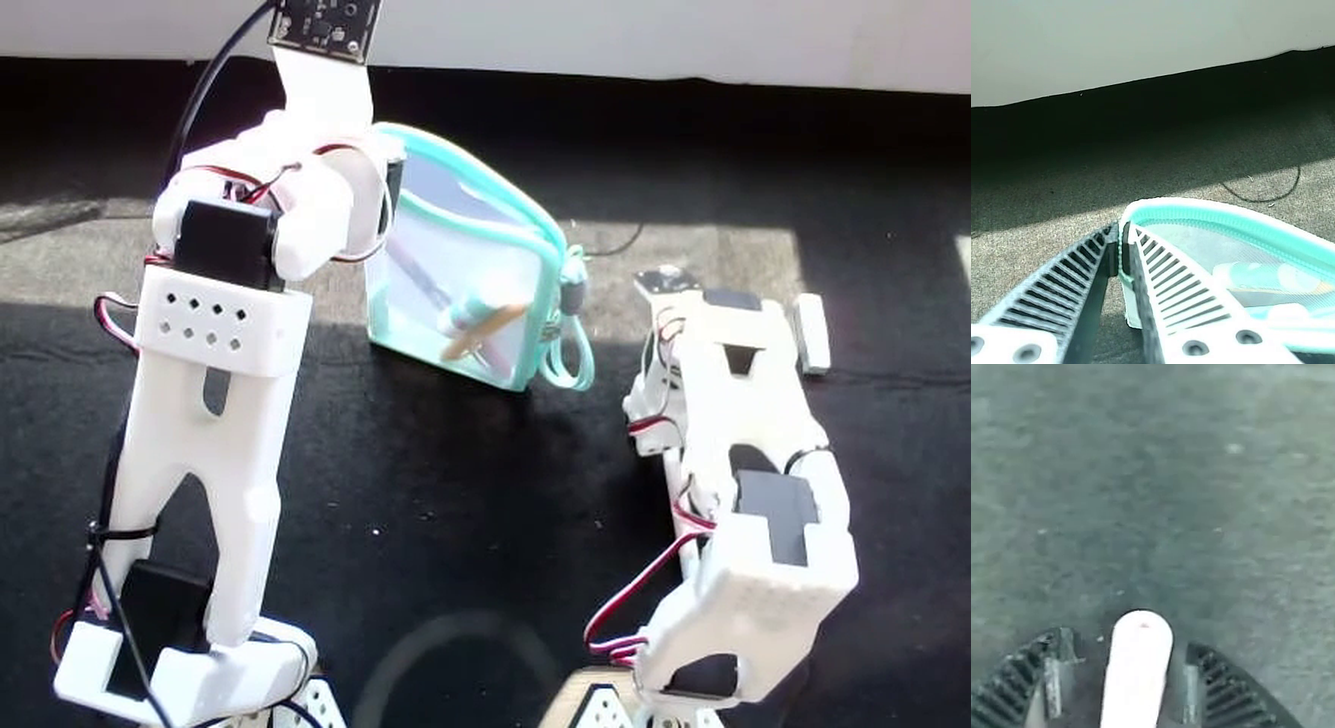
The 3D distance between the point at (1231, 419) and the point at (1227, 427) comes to 0.2 centimetres.
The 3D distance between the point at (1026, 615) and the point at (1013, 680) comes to 2.8 centimetres.
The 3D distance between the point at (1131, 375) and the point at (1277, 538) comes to 4.8 centimetres.
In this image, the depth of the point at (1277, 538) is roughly 12.5 centimetres.
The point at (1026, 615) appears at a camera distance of 13.4 centimetres.
